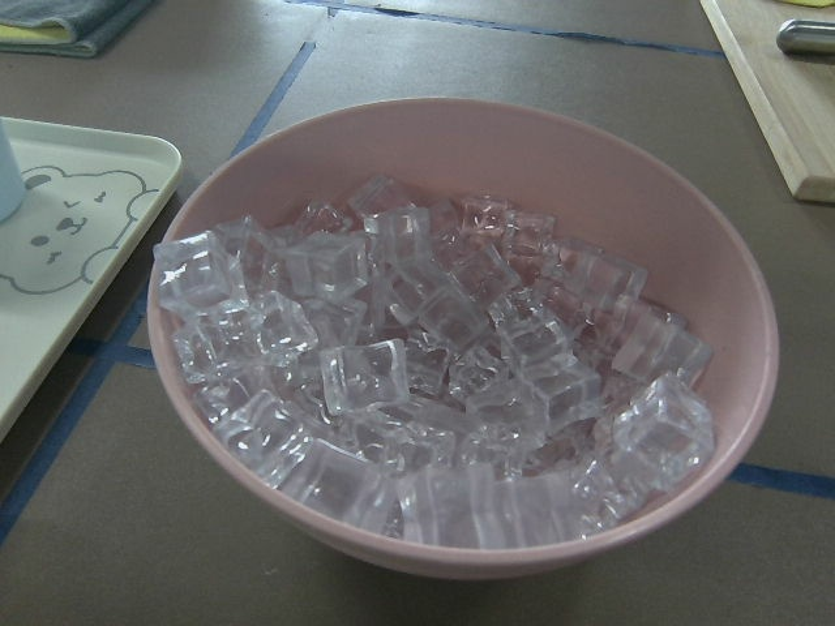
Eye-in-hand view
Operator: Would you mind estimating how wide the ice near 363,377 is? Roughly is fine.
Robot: Maybe 30 mm.
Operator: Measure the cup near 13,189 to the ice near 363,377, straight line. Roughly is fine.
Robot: That's roughly 265 mm.
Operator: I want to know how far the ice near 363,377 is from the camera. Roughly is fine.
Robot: It's roughly 207 mm from the lens.
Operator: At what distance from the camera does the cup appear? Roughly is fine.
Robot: It's 341 mm away.
